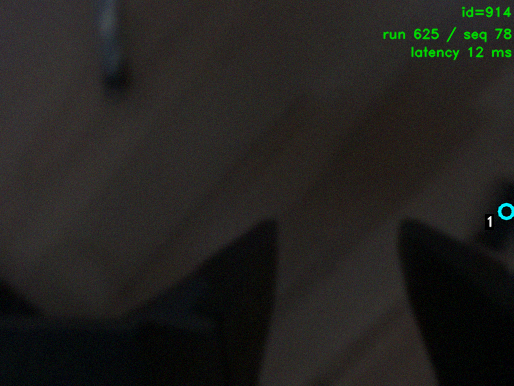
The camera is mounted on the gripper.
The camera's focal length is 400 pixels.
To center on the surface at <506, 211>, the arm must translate right.
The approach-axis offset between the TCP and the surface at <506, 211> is 64 mm.
